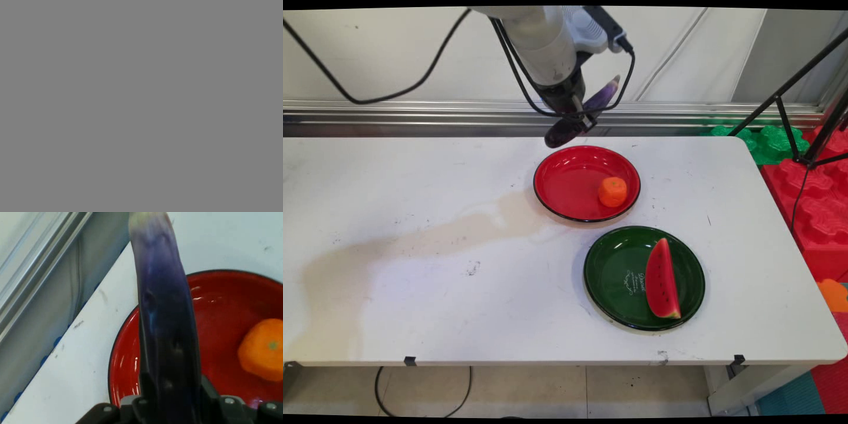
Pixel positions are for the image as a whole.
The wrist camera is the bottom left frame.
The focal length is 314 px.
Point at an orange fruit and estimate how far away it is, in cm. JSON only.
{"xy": [263, 349], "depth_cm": 31.8}
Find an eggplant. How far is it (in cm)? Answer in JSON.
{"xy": [168, 332], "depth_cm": 15.7}
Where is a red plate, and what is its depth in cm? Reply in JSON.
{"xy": [220, 311], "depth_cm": 38.8}
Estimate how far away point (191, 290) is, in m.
0.39
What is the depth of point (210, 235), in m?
0.42
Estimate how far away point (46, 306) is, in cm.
68.7
